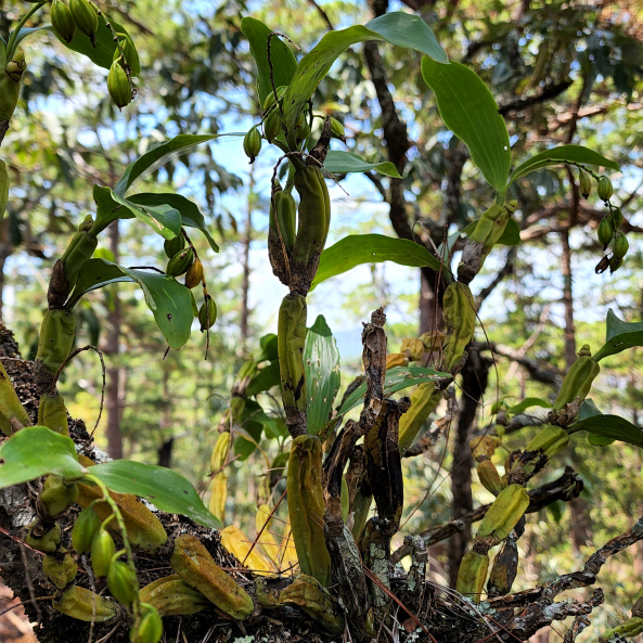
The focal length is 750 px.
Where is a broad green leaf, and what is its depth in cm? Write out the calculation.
Pixel: (345, 39)
Opposite edges: (284, 98), (421, 20)
Size in pixels = sqrt((421 - 284)^2 + (98 - 20)^2) = 158 px
Actual size ≈ 7.2 cm
Distance = focal length * actual size / size in pixels = 750 * 7.2 / 158 = 34.2 cm
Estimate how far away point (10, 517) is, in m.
0.434
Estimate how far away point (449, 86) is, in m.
0.422
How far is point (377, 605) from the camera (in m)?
0.403
